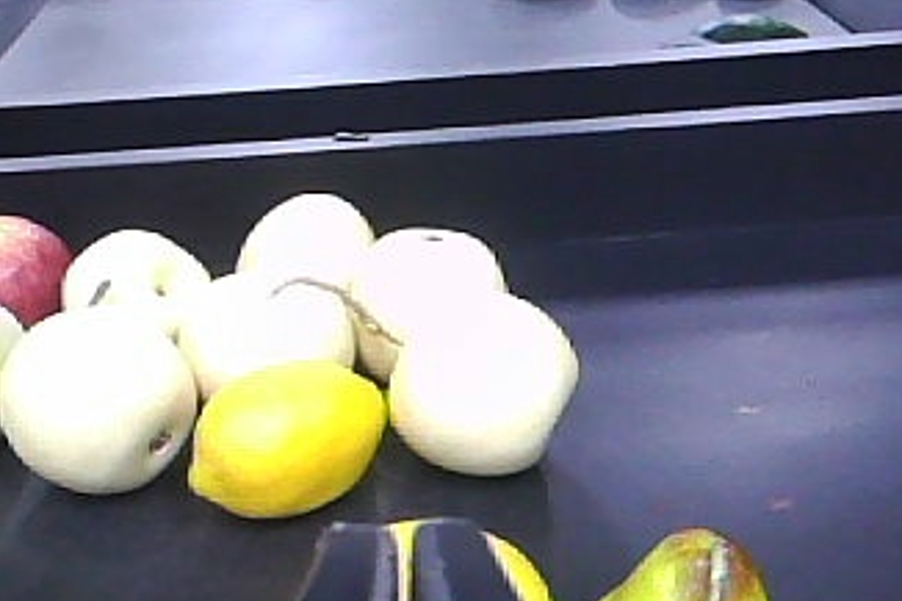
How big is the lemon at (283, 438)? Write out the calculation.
Physical size ≈ 8.1 cm
Edge pixels: (195, 438), (380, 438)
Apparent size = 380 - 195 = 185 px
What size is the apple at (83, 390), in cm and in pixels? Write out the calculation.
Physical size ≈ 8.5 cm
Edge pixels: (20, 341), (170, 458)
Apparent size = √((170 - 20)² + (458 - 341)²) = 190 px
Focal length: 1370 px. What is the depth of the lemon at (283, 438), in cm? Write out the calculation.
Distance from the camera = focal length · physical size / apparent size = 1370 · 8.1 / 185 = 60.0 cm
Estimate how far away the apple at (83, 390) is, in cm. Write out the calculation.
Distance from the camera = focal length · physical size / apparent size = 1370 · 8.5 / 190 = 61.3 cm
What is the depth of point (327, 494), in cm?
59.6
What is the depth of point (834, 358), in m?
0.696
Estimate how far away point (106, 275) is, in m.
0.689
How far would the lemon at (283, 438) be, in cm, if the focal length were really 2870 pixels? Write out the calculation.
Distance from the camera = focal length · physical size / apparent size = 2870 · 8.1 / 185 = 125.7 cm
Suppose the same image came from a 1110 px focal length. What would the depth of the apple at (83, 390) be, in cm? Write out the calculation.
Distance from the camera = focal length · physical size / apparent size = 1110 · 8.5 / 190 = 49.7 cm
